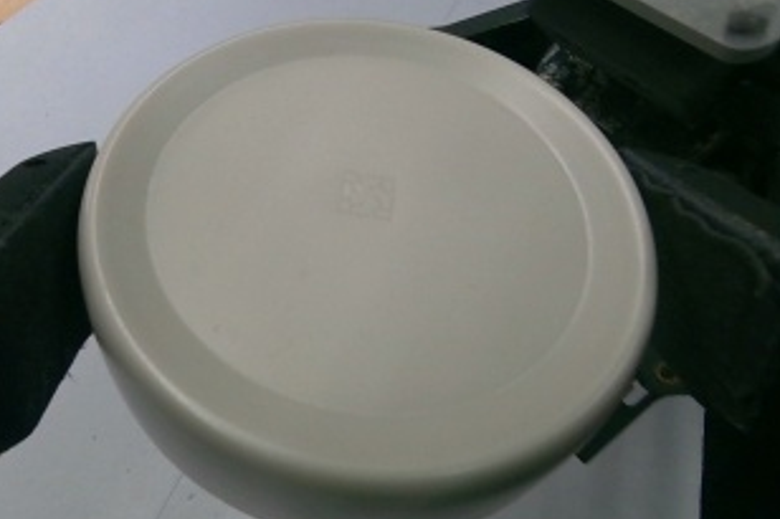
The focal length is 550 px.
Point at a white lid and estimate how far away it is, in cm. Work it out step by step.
Pixel: (368, 254)
Edge pixels: (87, 294), (646, 236)
Apparent size = √((646 − 87)² + (294 − 236)²) = 562 px
Real size ≈ 7.7 cm
Distance = focal length × real size ÷ apparent size = 550 × 7.7 ÷ 562 = 7.5 cm
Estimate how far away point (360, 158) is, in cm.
8.4
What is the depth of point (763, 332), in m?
0.07
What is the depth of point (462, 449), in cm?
6.1
